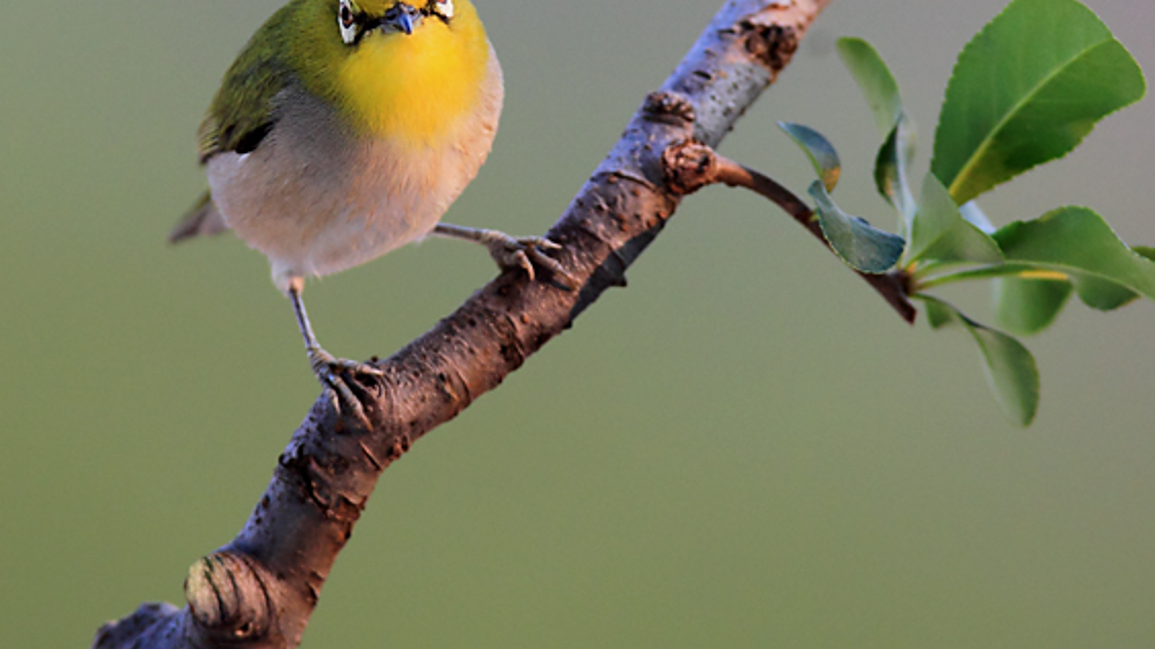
Query: Give the 3D distance separating the cluster of green leaves near (x=977, y=154) and the knot on branch near (x=232, y=596). Roughly is fine.
Result: Approximately 0.15 m
Query: Work out how far the bird near (x=357, y=130) is from the camera's viewpoint. Roughly is fine.
Result: Approximately 0.33 m
Query: I want to know how far the knot on branch near (x=232, y=596) is from the camera. Roughly is fine.
Result: Approximately 0.30 m
